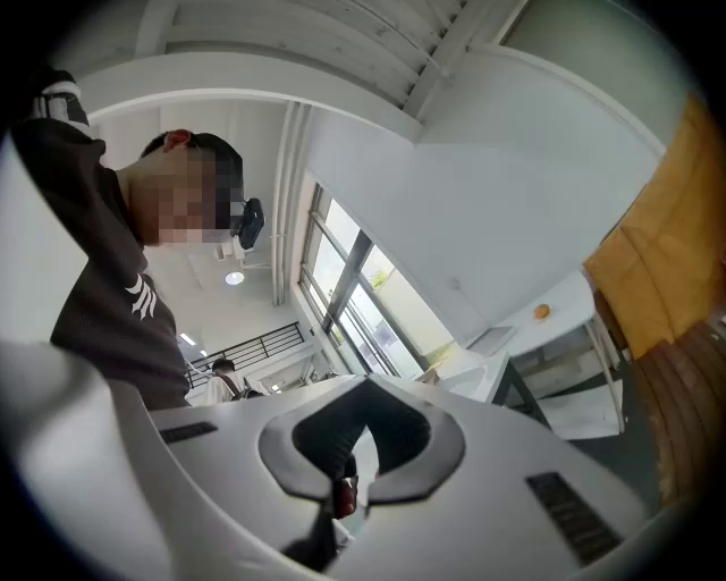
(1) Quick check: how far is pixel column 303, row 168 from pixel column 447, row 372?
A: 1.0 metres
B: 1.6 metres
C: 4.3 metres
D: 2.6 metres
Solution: C
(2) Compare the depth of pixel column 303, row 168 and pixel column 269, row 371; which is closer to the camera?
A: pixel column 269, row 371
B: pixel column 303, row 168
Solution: B
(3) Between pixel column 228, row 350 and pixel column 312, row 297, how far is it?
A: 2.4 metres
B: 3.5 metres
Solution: B
